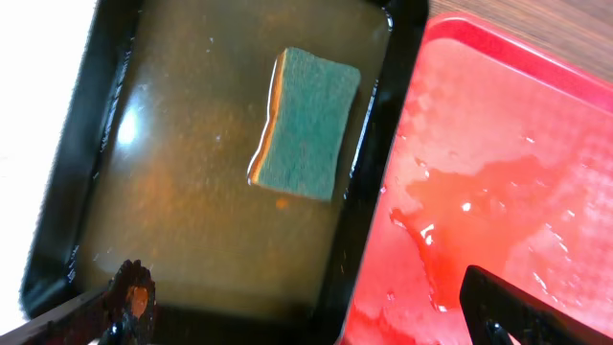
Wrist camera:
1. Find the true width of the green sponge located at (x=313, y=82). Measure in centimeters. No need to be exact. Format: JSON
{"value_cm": 5}
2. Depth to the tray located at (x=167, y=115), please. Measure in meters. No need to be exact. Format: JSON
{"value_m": 0.20}
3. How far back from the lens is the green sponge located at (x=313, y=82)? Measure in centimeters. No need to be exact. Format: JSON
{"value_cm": 20}
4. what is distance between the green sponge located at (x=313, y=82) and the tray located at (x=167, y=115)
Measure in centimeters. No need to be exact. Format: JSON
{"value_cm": 10}
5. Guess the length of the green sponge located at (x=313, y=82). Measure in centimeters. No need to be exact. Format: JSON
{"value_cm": 9}
